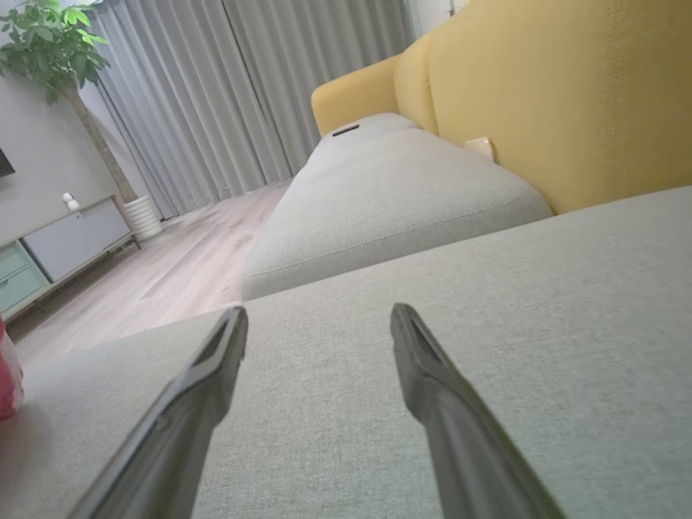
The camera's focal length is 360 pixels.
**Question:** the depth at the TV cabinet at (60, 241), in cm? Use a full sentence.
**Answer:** Relative to the camera, the TV cabinet at (60, 241) sits at a depth of 218.4 centimeters.

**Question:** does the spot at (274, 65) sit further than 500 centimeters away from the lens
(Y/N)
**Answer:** N.

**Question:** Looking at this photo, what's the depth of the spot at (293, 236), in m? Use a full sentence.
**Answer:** From the lens, the spot at (293, 236) is about 0.685 meters away.

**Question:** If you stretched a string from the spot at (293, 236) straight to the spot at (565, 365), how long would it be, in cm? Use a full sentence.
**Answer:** The vector from the spot at (293, 236) to the spot at (565, 365) has a length of 53.8 centimeters.

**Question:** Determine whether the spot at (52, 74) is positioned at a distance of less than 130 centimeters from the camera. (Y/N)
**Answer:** N.

